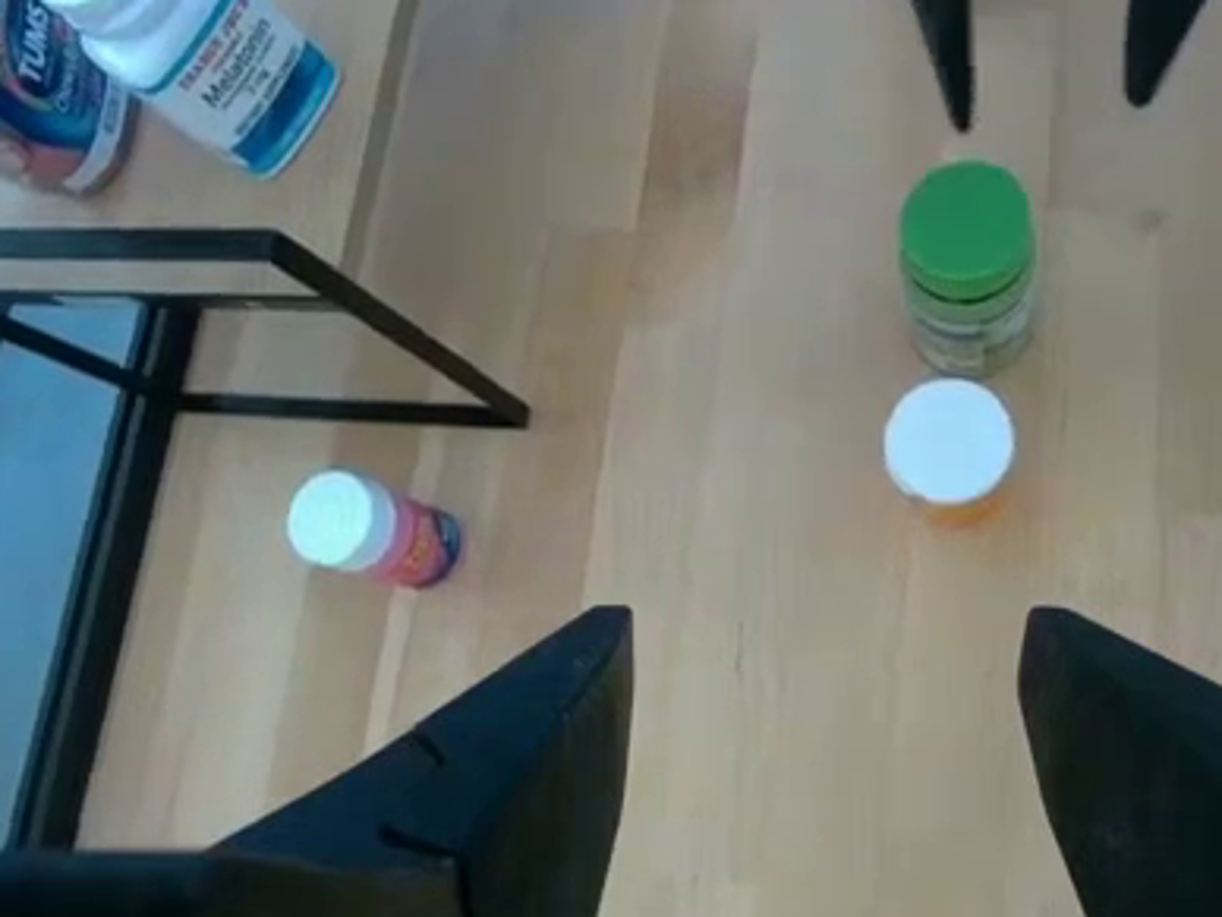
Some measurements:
**Question:** Told to pick the object farther right in the photo, which should the robot choose: the white cap at pixel [952, 445] or the white bottle at pixel [181, 26]?
[a] the white cap [b] the white bottle
**Answer:** a

**Question:** Does the white cap at pixel [952, 445] lie within pixel columns width / 2 to width?
[a] yes [b] no
**Answer:** a

**Question:** If the photo were cut along a vertical line running between the white bottle at pixel [181, 26] and the pink bottle at pixel [379, 534], which piece would hold the white bottle at pixel [181, 26], the left or right one?
[a] right [b] left
**Answer:** b

